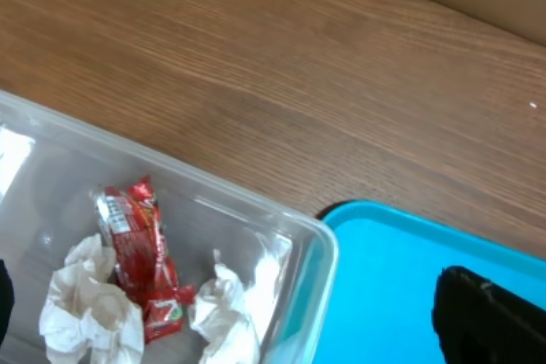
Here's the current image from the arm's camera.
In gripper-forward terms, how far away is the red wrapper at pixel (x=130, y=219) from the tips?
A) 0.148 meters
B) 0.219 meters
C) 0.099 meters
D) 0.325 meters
B
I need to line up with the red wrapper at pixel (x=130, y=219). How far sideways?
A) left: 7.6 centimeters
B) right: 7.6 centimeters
A
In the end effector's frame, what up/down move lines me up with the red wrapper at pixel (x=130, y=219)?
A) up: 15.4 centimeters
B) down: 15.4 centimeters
B
